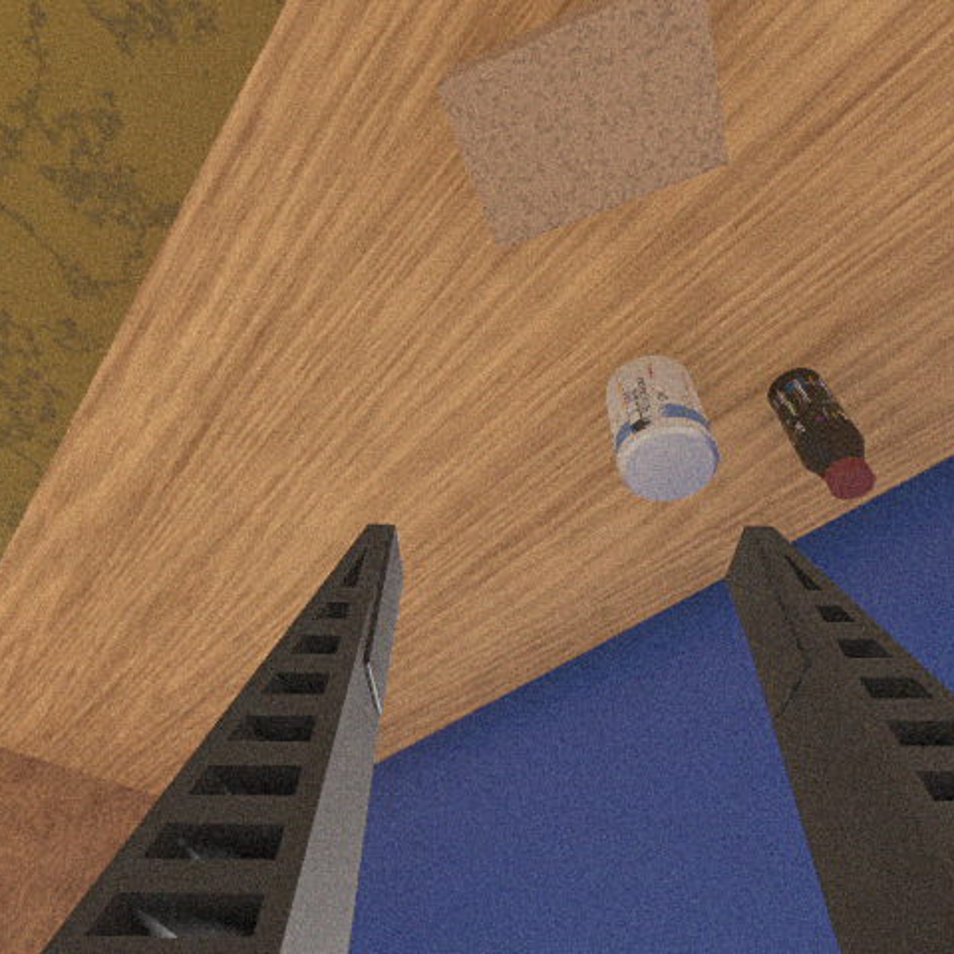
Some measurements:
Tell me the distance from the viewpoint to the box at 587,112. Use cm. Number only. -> 33.0
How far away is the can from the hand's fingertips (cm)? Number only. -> 31.3
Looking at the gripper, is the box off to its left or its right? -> right
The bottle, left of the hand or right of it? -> right
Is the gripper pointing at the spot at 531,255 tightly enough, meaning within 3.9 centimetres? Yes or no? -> No.
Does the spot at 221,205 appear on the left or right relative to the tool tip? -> left
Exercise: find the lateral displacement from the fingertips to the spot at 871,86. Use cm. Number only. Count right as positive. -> +21.9
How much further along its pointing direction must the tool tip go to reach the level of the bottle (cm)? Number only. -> 27.2
